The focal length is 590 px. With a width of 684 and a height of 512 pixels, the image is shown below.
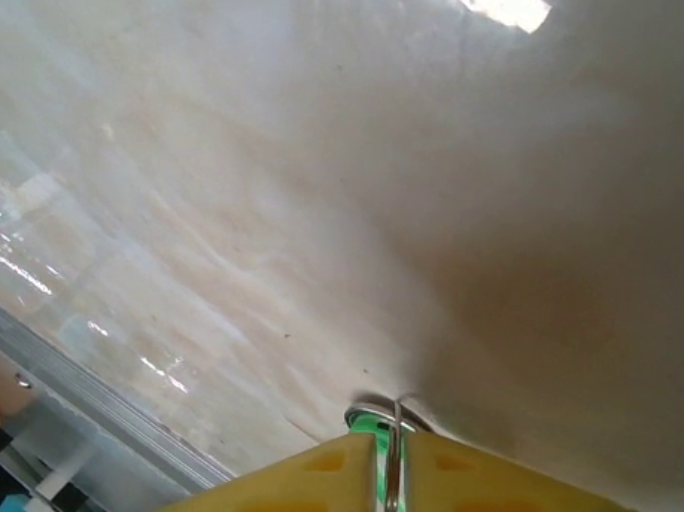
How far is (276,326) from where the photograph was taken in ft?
0.351

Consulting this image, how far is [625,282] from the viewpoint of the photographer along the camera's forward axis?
0.055m

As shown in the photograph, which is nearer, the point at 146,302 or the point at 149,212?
the point at 149,212

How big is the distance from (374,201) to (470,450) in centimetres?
3.9

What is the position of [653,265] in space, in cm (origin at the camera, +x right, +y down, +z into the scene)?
(2.9, 0.1, 5.2)

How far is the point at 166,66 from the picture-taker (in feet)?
0.242

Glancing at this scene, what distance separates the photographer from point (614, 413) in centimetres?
6.9

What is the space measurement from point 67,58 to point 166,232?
0.108 ft

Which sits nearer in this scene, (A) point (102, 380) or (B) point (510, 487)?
(B) point (510, 487)

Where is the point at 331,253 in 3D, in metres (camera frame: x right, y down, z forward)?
(-0.001, 0.000, 0.081)

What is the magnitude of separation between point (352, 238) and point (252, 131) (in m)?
0.018

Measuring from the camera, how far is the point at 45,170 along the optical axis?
11.9 centimetres

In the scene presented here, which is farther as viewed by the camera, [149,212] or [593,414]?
[149,212]

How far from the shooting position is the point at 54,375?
0.280 m

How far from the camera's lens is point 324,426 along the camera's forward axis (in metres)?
0.128

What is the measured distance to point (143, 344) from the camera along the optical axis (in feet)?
0.531

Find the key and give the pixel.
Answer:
(379,432)

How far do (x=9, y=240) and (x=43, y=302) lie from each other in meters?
0.033
